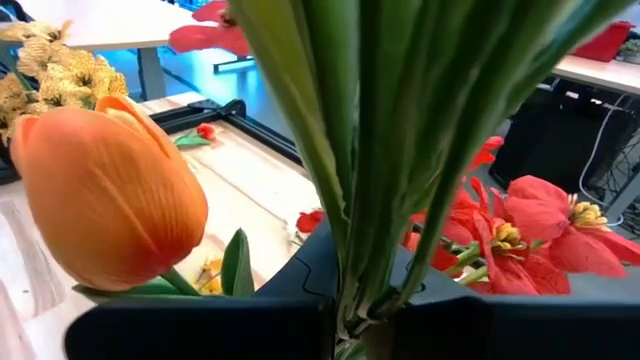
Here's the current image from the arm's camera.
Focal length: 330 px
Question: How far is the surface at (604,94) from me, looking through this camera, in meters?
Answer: 1.854 meters.

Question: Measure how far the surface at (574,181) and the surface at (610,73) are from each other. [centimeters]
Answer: 79.6 centimeters.

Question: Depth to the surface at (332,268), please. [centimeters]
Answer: 7.0 centimeters.

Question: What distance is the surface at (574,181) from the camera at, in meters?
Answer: 2.140 meters.

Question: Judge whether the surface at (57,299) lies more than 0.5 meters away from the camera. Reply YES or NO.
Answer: NO.

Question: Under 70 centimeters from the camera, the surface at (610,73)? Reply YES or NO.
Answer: NO.

